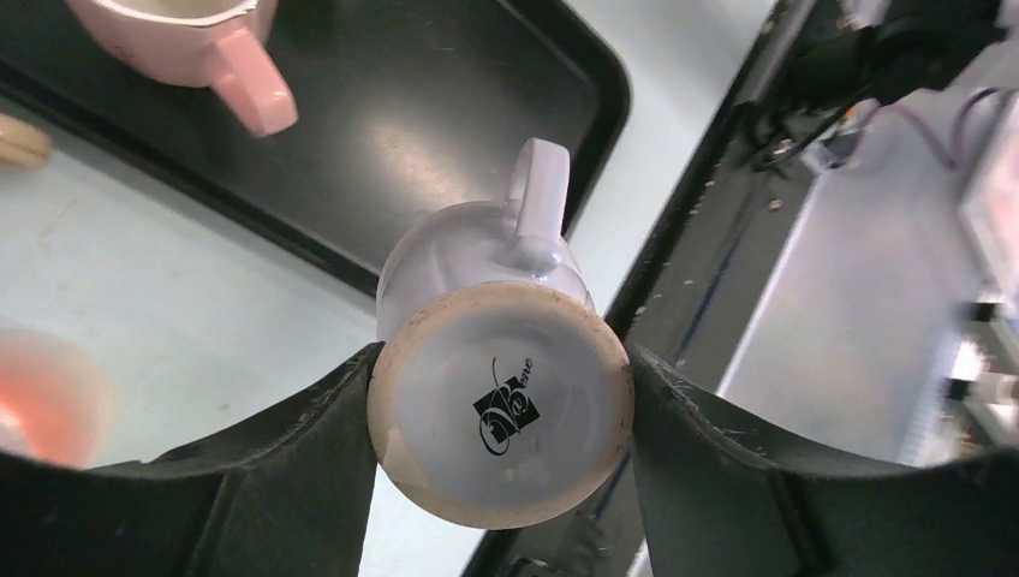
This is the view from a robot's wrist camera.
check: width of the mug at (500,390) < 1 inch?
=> Nope.
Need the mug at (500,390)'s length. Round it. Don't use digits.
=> Four inches.
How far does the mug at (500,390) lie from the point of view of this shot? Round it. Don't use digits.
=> Five inches.
